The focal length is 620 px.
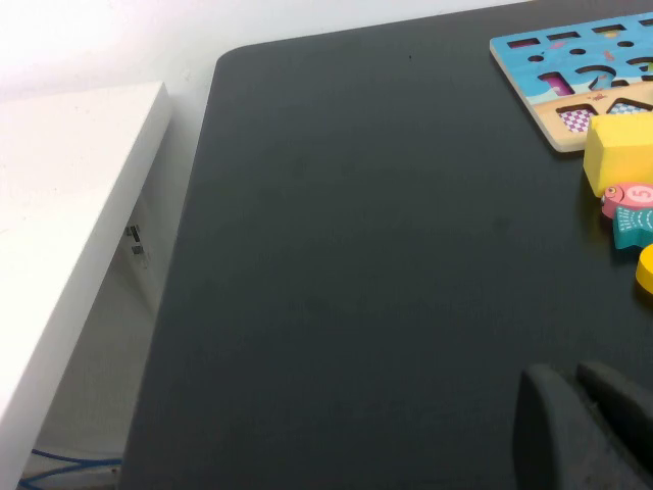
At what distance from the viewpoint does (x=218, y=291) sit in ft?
1.154

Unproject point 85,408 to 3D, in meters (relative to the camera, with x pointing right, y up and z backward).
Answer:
(-0.334, -0.217, -0.857)

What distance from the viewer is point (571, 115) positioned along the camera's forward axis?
44.0 cm

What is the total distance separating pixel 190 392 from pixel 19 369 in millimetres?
110

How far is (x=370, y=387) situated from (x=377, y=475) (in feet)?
0.144

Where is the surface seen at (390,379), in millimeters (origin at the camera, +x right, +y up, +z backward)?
(28, -60, -288)

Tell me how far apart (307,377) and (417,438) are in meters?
0.061

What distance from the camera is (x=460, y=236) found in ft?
1.183

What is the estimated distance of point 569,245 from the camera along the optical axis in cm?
34.3

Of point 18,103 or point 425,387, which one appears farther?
point 18,103

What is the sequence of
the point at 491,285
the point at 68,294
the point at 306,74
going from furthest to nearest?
the point at 306,74 > the point at 68,294 > the point at 491,285

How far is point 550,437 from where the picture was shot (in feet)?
0.299

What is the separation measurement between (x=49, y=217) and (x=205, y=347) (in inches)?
8.24

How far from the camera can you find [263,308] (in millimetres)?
336

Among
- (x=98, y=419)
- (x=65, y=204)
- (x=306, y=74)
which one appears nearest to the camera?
(x=65, y=204)

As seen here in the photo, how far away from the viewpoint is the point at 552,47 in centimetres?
52.3

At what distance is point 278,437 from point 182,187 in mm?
500

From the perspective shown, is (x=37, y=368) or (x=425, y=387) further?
(x=37, y=368)

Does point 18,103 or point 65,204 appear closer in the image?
point 65,204

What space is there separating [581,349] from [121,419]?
740 mm

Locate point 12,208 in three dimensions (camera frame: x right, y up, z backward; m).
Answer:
(-0.238, 0.032, -0.471)

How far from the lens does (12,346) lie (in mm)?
355

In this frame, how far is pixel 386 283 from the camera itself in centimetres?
33.9
